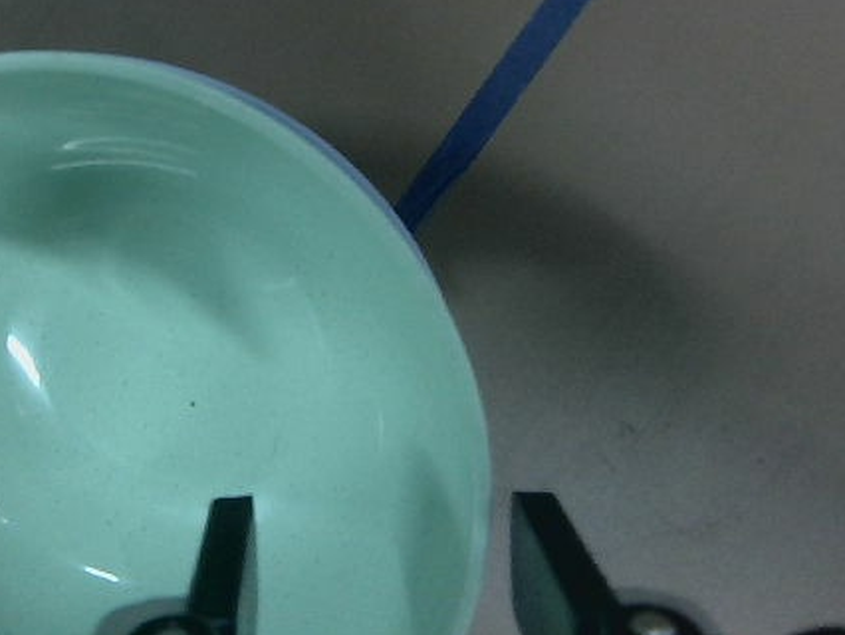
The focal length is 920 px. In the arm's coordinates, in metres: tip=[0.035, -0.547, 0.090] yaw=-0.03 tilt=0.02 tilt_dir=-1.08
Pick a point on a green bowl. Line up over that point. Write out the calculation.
Green bowl: pixel (48, 302)
Spot straight below the gripper: (363, 435)
Error right in the image: about -0.079 m
Error up in the image: about 0.028 m
Image right, in the arm's axes = (cos(yaw), sin(yaw)) = (cos(-0.03), sin(-0.03)) = (1.000, -0.030)
Image up, in the arm's axes = (-sin(yaw), cos(yaw)) = (0.030, 1.000)
Move = error right * image right + error up * image up = -0.079 * (1.000, -0.030) + 0.028 * (0.030, 1.000) = (-0.078, 0.030) m
Goal = tip + move = (0.035, -0.547) + (-0.078, 0.030) = (-0.043, -0.517) m
Distance to move = sqrt((-0.078)^2 + 0.030^2) = 0.084 m
Already lined up (within 0.02 m)? 0.084 >= 0.02, so no
